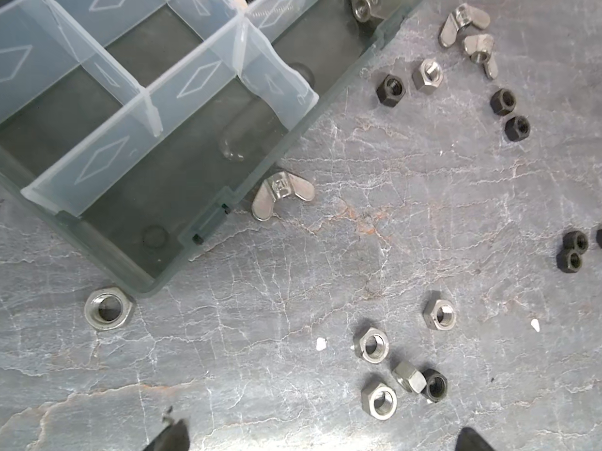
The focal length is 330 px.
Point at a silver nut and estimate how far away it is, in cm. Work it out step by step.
Position in the image: (379, 397)
Edges: (363, 390), (395, 410)
Apparent size = sqrt((395 - 363)**2 + (410 - 390)**2) = 38 px
True size ~ 2.9 cm
Distance from the camera = focal length * true size / apparent size = 330 * 2.9 / 38 = 25.2 cm
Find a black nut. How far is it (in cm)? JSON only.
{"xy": [389, 91], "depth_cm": 28.3}
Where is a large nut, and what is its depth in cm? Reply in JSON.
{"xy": [373, 338], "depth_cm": 25.8}
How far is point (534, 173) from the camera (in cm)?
33.5
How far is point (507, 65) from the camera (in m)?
0.338
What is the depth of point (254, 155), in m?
0.240
